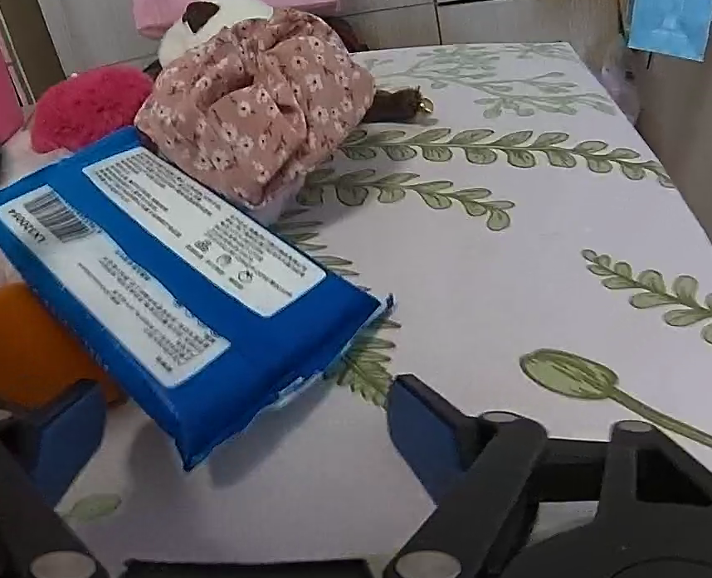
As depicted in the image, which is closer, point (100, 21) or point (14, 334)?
point (14, 334)

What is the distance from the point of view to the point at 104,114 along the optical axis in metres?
0.26

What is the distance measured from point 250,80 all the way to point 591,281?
0.14 m

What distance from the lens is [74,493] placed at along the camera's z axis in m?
0.16

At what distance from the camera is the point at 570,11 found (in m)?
0.98

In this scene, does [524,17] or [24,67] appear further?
[24,67]

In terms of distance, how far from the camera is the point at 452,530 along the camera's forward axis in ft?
0.22

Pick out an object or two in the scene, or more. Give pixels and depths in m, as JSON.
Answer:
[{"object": "orange ball", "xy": [23, 347], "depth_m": 0.168}, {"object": "blue wipes pack", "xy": [168, 277], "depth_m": 0.181}, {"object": "table", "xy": [525, 244], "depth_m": 0.220}]

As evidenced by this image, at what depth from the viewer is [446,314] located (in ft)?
0.65

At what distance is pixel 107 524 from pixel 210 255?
0.09m

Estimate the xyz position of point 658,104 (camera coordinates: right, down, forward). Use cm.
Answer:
(50.5, -28.6, 89.7)

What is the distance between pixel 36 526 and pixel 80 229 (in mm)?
143

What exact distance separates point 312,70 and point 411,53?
198mm

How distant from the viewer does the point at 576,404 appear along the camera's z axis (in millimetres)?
164

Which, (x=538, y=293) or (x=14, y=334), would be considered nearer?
(x=14, y=334)

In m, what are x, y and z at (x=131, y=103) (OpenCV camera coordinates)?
(-0.102, -0.086, 0.264)

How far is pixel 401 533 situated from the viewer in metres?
0.14

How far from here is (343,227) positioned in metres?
0.24
